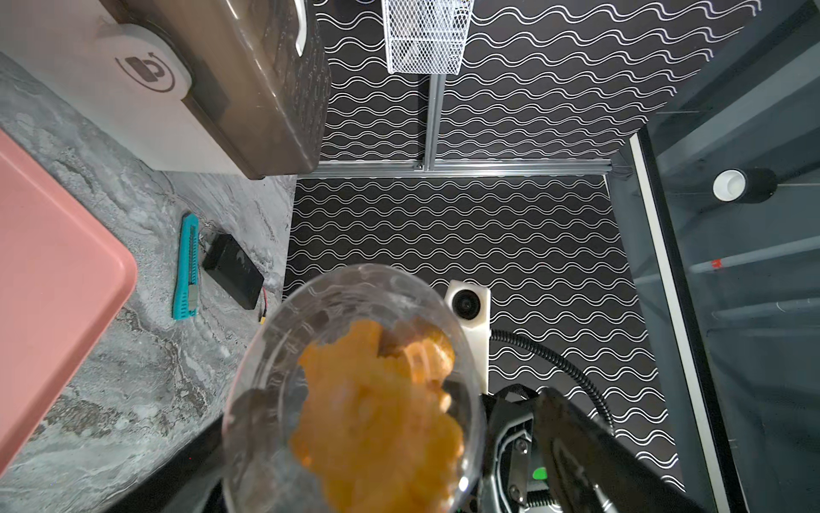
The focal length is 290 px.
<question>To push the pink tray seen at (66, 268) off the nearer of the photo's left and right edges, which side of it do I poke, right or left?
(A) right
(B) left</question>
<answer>(A)</answer>
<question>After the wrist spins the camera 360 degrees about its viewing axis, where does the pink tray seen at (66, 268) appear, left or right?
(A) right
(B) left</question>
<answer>(B)</answer>
